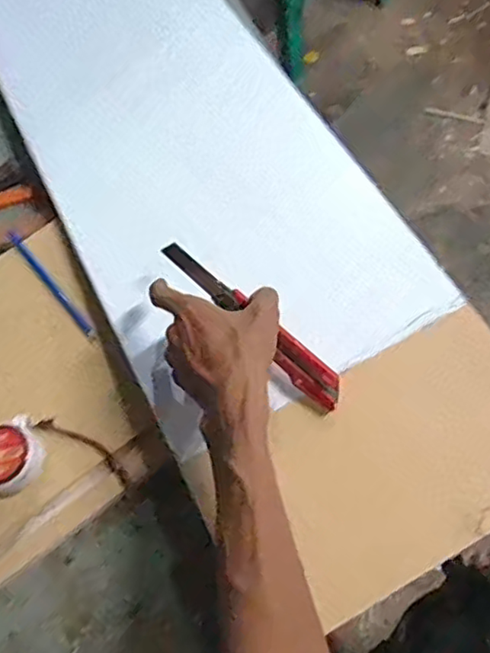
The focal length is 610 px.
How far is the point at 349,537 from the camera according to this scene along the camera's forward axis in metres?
0.493

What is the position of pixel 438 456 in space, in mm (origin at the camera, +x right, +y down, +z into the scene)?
(162, 108, 503)

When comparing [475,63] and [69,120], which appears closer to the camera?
[69,120]

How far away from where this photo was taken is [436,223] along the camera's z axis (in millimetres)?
1554

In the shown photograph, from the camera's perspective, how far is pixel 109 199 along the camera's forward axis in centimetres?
68.1

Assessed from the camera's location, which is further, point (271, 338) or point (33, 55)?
point (33, 55)

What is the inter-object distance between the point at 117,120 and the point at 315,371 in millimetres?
410

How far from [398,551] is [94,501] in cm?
28.4

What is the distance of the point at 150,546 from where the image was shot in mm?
571

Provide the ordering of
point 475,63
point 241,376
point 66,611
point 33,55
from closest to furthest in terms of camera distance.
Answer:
point 241,376
point 66,611
point 33,55
point 475,63

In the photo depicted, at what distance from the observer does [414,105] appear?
1.719m

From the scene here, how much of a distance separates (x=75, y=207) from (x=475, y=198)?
1.118 meters

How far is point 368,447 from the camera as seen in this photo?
1.699 ft

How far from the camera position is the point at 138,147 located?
0.710 metres

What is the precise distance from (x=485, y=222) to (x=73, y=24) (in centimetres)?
106.8

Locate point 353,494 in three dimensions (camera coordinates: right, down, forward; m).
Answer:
(0.092, 0.141, 0.508)

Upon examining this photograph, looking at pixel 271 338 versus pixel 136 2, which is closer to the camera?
pixel 271 338

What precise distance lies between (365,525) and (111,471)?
24.7 cm

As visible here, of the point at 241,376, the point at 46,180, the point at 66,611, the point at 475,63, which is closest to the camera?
the point at 241,376

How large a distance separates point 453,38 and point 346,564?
161.2cm

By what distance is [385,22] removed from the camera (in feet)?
5.510

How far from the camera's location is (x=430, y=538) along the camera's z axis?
0.482 m

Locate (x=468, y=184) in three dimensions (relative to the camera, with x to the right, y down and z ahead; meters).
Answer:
(0.555, -0.353, 1.496)
